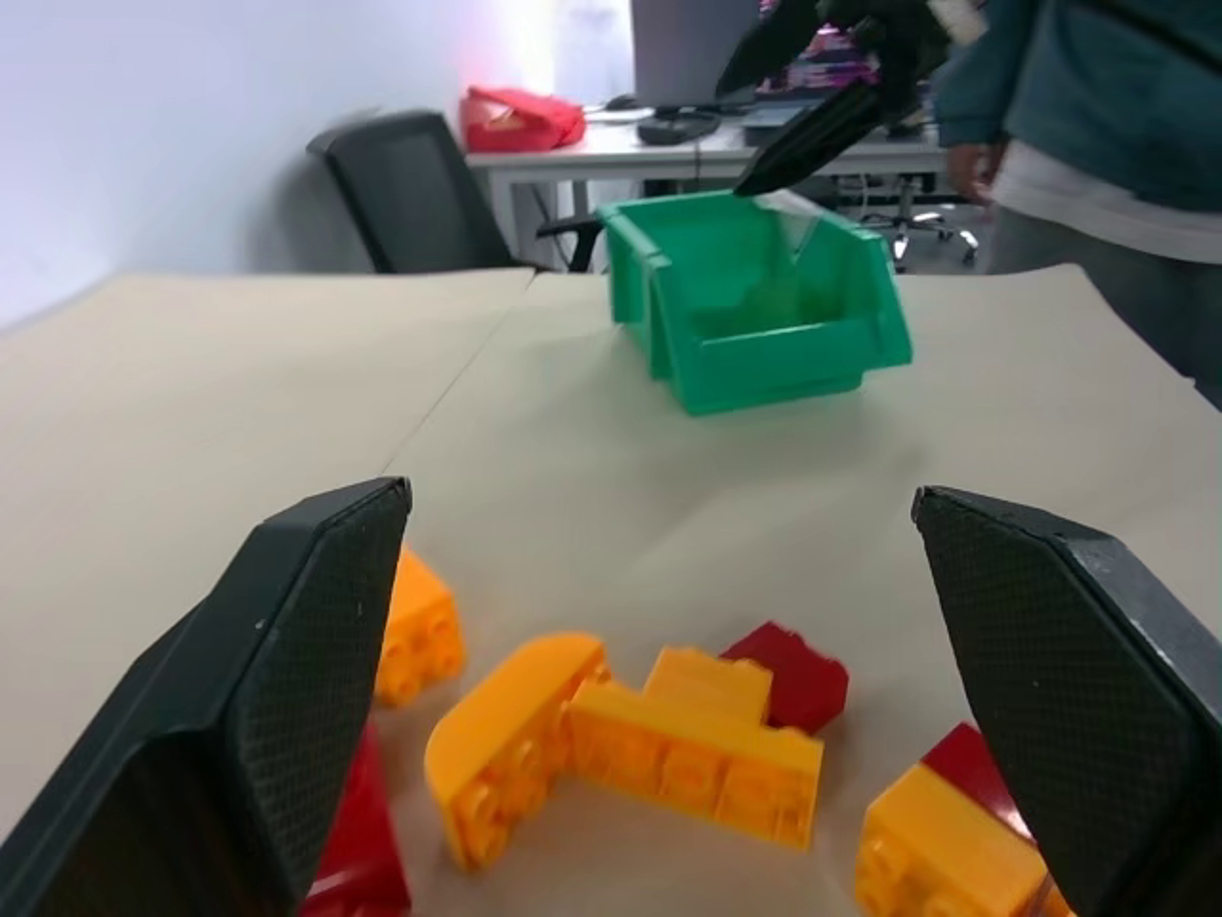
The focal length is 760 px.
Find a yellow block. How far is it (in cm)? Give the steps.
Position in the image: (732, 772)
Opposite edges: (569, 719), (813, 795)
Span in the image = √((813 - 569)² + (795 - 719)²) = 256 px
Physical span ≈ 6.7 cm
Depth = focal length · physical span / span in the image = 760 · 6.7 / 256 = 19.9 cm
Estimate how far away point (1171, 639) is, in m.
0.062
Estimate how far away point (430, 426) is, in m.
0.434
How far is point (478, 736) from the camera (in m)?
0.196
